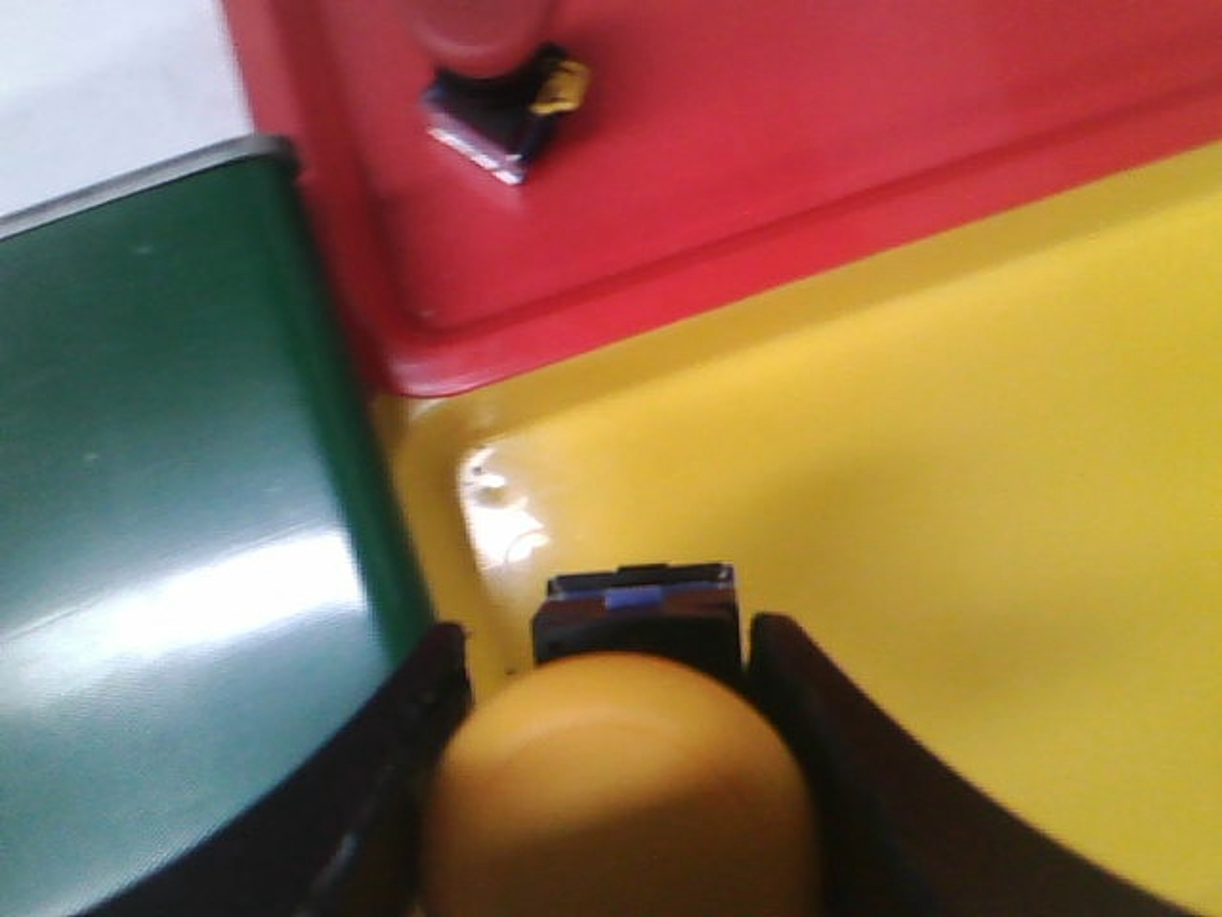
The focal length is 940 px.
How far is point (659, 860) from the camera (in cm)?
8.0
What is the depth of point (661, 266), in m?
0.270
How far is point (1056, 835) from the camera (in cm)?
28.0
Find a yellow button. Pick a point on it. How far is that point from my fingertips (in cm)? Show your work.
Where the fingertips would meet: pixel (629, 694), depth ≈ 11.7 cm
Yellow button: pixel (617, 784), depth ≈ 8.2 cm
Forward = object depth − fingertip depth = 8.2 − 11.7 = -3.5 cm
Right of the fingertips ≈ -0.2 cm
Down from the fingertips ≈ -0.2 cm
Straight-line distance = √(forward² + right² + down²) = √((-3.5)² + (-0.2)² + (-0.2)²) = 3.5 cm
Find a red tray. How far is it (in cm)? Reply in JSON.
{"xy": [753, 148], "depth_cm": 29.2}
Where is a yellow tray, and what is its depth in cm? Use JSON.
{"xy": [944, 444], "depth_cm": 28.7}
